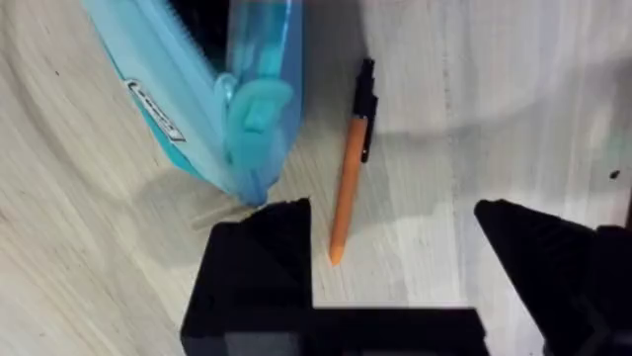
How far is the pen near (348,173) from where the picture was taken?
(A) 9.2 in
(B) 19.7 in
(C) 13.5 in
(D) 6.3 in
A

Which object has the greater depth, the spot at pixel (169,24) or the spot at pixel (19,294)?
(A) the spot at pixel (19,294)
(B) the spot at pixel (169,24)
A

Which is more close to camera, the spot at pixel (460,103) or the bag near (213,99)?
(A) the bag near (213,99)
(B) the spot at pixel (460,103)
A

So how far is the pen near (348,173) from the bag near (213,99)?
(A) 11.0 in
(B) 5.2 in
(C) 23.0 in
B

